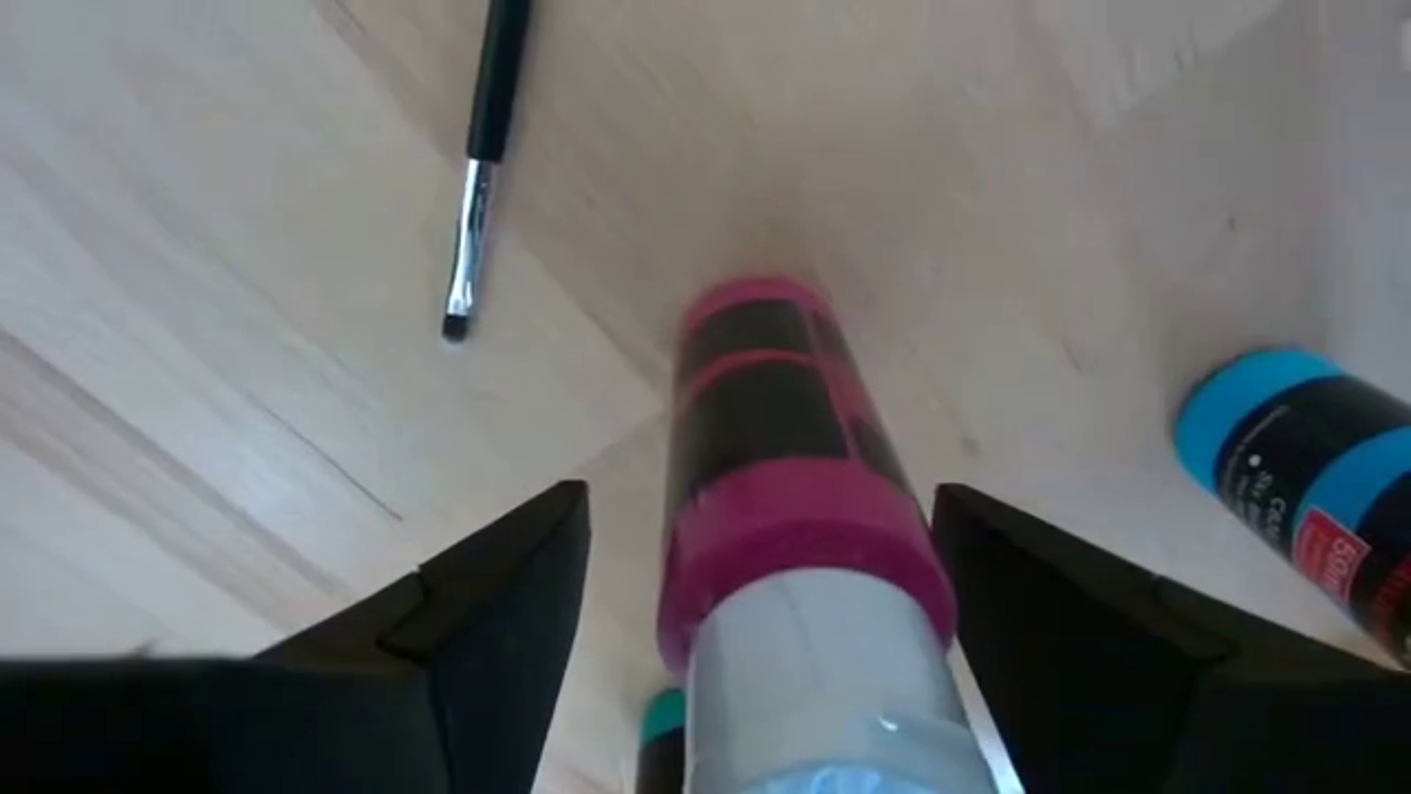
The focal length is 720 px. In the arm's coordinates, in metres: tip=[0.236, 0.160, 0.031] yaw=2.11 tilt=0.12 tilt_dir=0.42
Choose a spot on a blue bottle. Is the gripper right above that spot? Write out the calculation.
Blue bottle: pixel (1301, 486)
Where the gripper would land: (756, 383)
Offset right in the image ≈ 0.093 m
Offset up in the image ≈ -0.004 m
Image right, in the arm's axes = (cos(yaw), sin(yaw)) = (cos(2.11), sin(2.11)) = (-0.513, 0.858)
Image up, in the arm's axes = (-sin(yaw), cos(yaw)) = (-0.858, -0.513)
Move = offset right × image right + offset up × image up = 0.093 × (-0.513, 0.858) + (-0.004) × (-0.858, -0.513) = (-0.044, 0.082) m
New position = tip + move = (0.236, 0.160) + (-0.044, 0.082) = (0.192, 0.242) m
Distance to move = √((-0.044)² + 0.082²) = 0.093 m
Lined up (within 0.02 m)? 0.093 ≥ 0.02, so no
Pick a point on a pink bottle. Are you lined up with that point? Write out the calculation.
Pink bottle: pixel (772, 466)
Where the gripper would land: (756, 383)
Offset right in the image ≈ -0.003 m
Offset up in the image ≈ 0.023 m, after correcting for the viewing angle (in raw pixels, the point is below the landing spot)
Image right, in the arm's axes = (cos(yaw), sin(yaw)) = (cos(2.11), sin(2.11)) = (-0.513, 0.858)
Image up, in the arm's axes = (-sin(yaw), cos(yaw)) = (-0.858, -0.513)
Move = offset right × image right + offset up × image up = -0.003 × (-0.513, 0.858) + 0.023 × (-0.858, -0.513) = (-0.018, -0.014) m
New position = tip + move = (0.236, 0.160) + (-0.018, -0.014) = (0.218, 0.146) m
Distance to move = √((-0.018)² + (-0.014)²) = 0.023 m
Lined up (within 0.02 m)? 0.023 ≥ 0.02, so no
